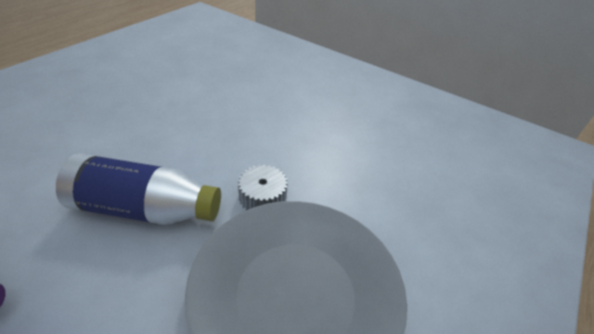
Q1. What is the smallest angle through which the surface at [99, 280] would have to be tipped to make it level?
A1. 0°

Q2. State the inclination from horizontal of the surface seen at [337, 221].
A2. 27°

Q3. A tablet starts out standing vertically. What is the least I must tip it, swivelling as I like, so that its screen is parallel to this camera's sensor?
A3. 43°

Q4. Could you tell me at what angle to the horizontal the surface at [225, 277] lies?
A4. 26°

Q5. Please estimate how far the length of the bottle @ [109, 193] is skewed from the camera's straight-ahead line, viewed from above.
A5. 85°

